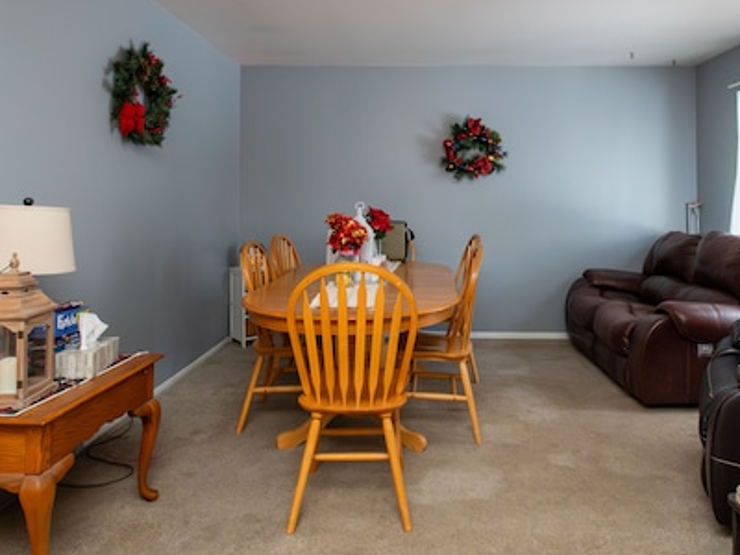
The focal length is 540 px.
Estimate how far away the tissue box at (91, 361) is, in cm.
182.4
